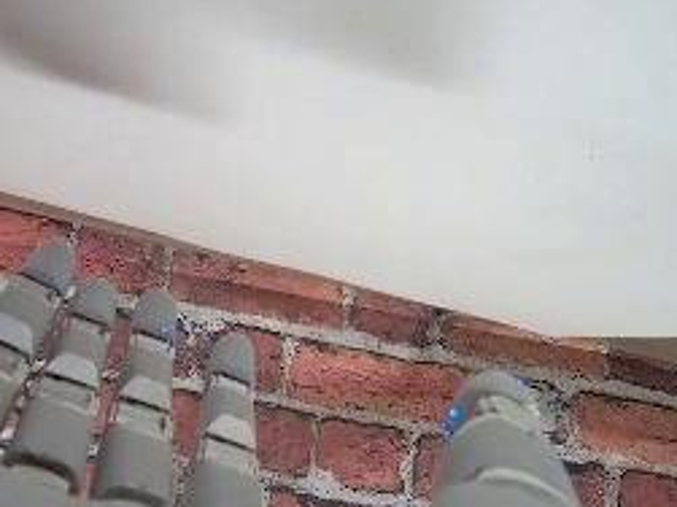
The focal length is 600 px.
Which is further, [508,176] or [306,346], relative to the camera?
[306,346]

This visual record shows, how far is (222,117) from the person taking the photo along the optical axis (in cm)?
23.3

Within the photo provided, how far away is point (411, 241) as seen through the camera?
35.4 cm

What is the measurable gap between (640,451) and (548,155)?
1.785ft

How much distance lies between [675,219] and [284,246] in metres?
0.214

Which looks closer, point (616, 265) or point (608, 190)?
point (608, 190)

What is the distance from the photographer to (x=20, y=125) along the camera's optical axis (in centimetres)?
27.1

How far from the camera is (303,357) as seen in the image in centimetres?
61.7

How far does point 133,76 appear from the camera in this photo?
8.34 inches

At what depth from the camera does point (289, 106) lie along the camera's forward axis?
8.60 inches

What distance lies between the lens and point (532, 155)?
0.771 ft

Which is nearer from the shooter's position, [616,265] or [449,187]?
[449,187]

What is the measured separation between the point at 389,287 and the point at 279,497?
22.6 cm

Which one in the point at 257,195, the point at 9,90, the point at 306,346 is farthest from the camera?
the point at 306,346

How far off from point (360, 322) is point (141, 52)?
1.542 ft

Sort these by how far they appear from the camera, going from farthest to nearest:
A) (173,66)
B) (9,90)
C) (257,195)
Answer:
(257,195) → (9,90) → (173,66)

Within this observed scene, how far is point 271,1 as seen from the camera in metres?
0.166

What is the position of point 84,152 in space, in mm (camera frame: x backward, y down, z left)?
(-295, -49, 129)

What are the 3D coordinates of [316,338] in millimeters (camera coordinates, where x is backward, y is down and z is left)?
(-624, 81, 25)

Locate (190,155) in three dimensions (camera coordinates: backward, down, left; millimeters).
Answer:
(-277, -41, 69)

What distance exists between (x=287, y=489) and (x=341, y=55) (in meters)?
0.466

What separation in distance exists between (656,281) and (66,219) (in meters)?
0.455

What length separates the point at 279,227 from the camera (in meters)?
0.371
